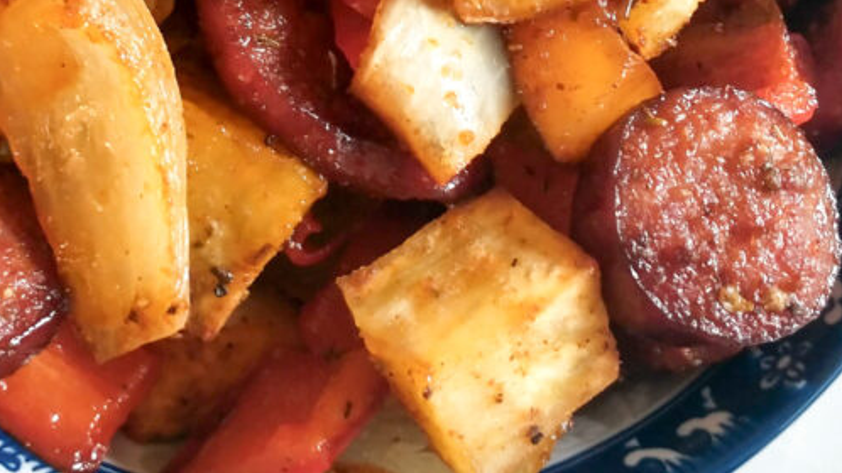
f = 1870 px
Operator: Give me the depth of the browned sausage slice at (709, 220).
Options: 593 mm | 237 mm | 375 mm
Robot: 237 mm
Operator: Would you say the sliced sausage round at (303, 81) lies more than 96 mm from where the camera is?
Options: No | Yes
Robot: Yes
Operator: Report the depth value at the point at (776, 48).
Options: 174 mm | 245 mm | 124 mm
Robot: 245 mm
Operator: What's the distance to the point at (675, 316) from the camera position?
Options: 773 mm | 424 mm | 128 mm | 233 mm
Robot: 233 mm
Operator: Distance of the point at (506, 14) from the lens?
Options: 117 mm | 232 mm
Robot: 232 mm
